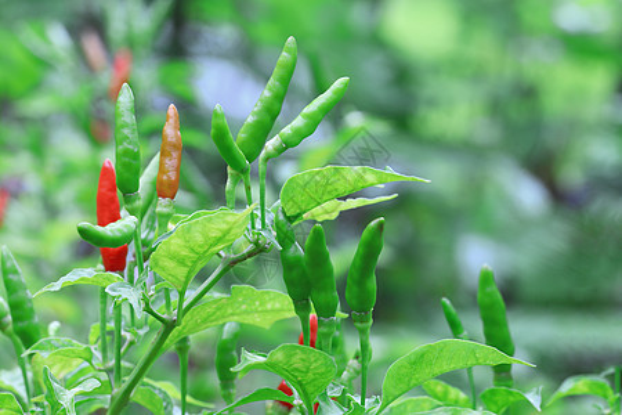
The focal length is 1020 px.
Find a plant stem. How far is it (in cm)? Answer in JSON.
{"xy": [365, 347], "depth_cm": 31.8}
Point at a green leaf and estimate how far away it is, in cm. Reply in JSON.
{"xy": [332, 186], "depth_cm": 30.5}
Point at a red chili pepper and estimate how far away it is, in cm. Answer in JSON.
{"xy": [109, 216], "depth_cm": 34.0}
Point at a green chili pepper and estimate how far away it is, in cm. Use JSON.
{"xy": [295, 271], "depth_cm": 31.0}
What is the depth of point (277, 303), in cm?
34.6
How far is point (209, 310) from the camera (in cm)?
33.3
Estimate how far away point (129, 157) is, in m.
0.314
